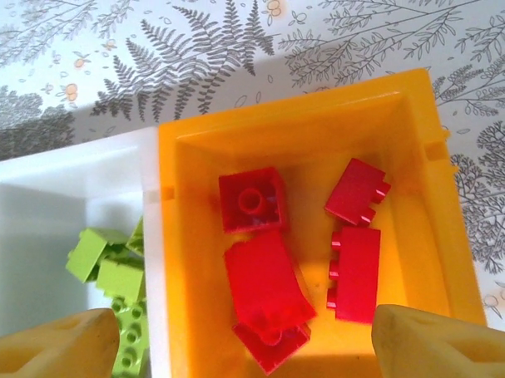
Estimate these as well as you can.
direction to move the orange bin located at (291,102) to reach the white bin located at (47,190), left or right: left
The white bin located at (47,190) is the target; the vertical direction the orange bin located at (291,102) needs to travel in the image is down.
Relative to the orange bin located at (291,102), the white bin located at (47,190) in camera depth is farther.
